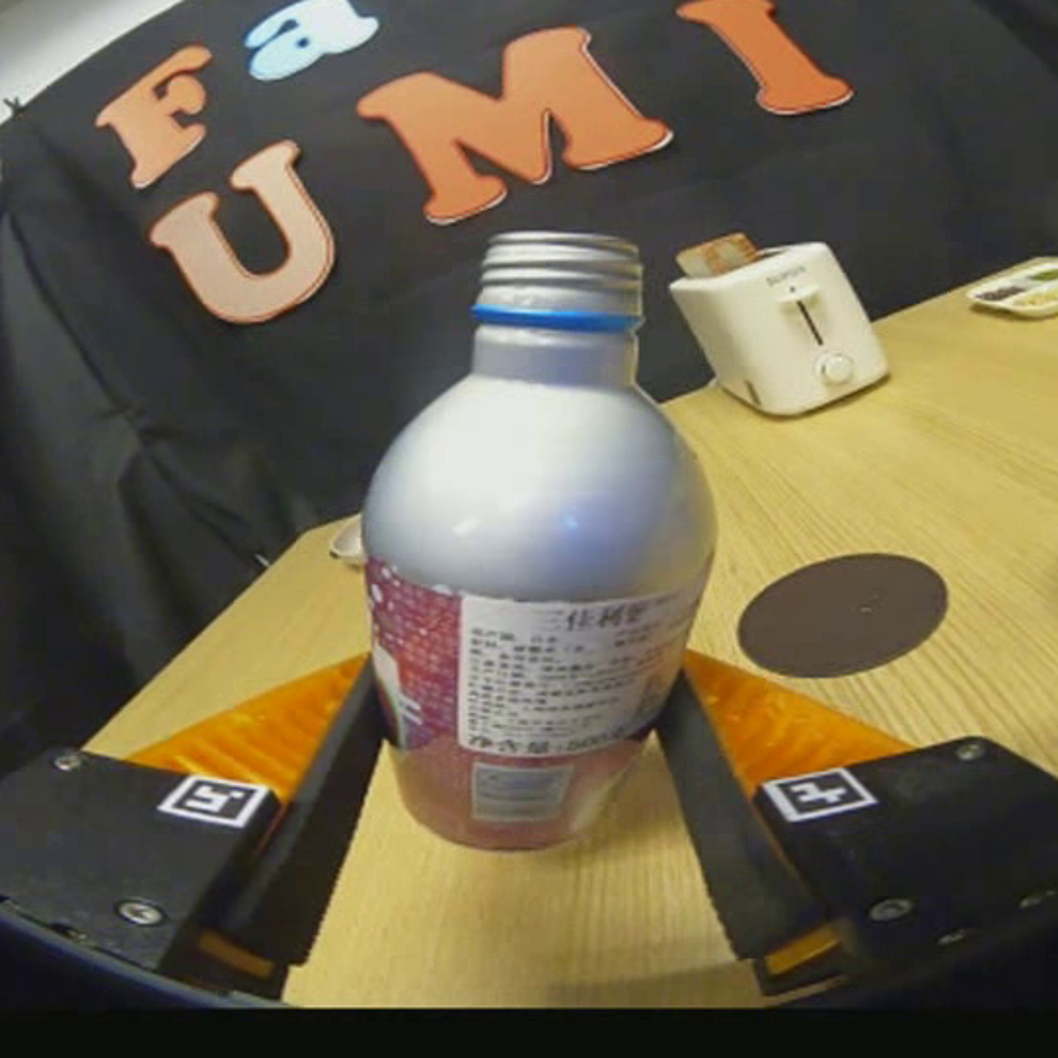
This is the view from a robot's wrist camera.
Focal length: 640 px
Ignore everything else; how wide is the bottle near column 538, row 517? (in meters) around 0.061 meters
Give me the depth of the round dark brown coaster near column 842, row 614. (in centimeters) around 26.7 centimeters
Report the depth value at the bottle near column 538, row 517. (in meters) around 0.097 meters
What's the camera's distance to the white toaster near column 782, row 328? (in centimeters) around 51.3 centimeters
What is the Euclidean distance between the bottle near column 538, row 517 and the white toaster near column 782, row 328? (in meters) around 0.498 meters
